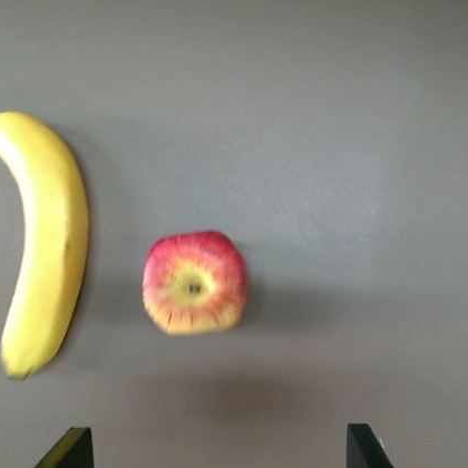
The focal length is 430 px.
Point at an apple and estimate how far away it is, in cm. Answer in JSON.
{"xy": [195, 281], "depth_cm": 25.8}
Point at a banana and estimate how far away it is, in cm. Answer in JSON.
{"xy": [39, 161], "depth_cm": 28.1}
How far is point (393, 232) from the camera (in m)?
0.308
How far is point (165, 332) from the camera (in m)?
0.318
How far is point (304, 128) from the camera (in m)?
0.305
